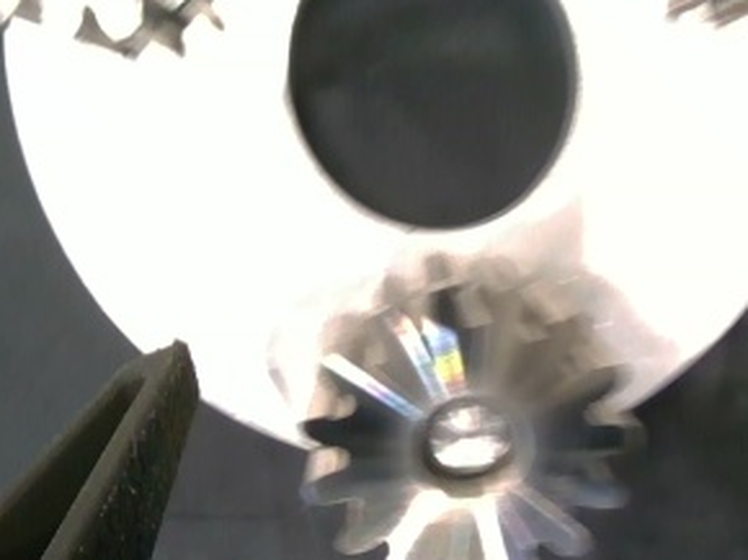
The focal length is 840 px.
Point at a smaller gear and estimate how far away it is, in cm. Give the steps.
Location: (465, 429)
Edges: (319, 399), (607, 457)
Size in pixels = sqrt((607 - 319)^2 + (457 - 399)^2) = 294 px
True size ≈ 4.0 cm
Depth = focal length * true size / size in pixels = 840 * 4.0 / 294 = 11.4 cm
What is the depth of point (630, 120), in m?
0.15
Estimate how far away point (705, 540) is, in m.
0.18
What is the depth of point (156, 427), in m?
0.11
